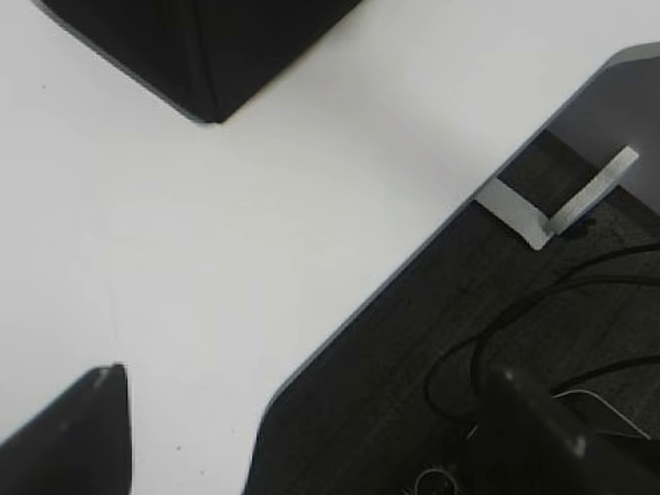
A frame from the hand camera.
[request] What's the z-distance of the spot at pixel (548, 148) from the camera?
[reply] 104.3 centimetres
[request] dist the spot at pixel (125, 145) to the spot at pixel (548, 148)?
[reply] 79.8 centimetres
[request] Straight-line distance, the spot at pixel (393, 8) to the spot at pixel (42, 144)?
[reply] 21.4 centimetres
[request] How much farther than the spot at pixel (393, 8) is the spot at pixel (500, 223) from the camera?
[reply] 58.4 centimetres
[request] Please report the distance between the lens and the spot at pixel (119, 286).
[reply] 32.9 centimetres
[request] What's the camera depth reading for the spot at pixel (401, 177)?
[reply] 37.6 centimetres
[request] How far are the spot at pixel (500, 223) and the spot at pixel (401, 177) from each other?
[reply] 66.7 centimetres
